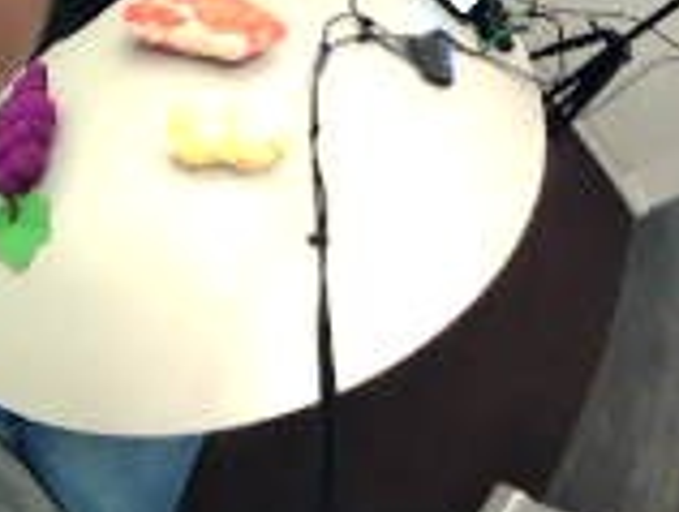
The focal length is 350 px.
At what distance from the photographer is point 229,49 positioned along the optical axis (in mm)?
297

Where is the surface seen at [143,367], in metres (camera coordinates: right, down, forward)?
(-0.152, 0.088, 0.239)

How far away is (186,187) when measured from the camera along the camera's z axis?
288 millimetres

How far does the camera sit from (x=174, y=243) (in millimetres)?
273

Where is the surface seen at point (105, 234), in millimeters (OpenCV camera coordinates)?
(-199, -15, 257)

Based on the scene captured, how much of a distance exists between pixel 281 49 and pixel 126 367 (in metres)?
0.361

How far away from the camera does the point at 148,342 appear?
0.246 metres

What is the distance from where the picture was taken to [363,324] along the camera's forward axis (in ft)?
0.999

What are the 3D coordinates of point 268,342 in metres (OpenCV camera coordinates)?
(-0.057, 0.069, 0.275)

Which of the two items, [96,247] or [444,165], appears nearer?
[96,247]

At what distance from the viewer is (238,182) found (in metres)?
0.303

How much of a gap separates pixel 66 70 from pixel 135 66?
89 mm

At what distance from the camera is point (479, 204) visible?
15.08 inches

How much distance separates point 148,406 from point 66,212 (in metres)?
0.179

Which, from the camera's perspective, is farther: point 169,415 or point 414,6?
point 414,6

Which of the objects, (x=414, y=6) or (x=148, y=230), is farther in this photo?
(x=414, y=6)

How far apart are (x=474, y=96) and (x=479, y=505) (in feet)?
4.790

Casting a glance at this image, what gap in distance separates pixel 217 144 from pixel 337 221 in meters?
0.127

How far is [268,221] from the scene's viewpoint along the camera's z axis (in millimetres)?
302

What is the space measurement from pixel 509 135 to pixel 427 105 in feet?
0.447

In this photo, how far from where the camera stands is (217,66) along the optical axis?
1.083 feet
